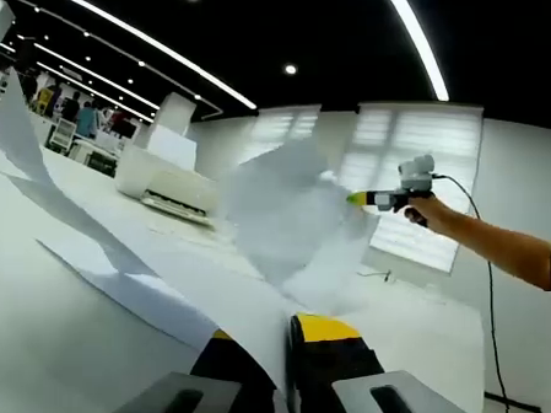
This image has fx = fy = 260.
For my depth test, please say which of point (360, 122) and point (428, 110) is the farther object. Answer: Point (360, 122).
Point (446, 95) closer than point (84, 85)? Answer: Yes.
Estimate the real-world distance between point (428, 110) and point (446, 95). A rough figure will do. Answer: Straight line: 2 feet.
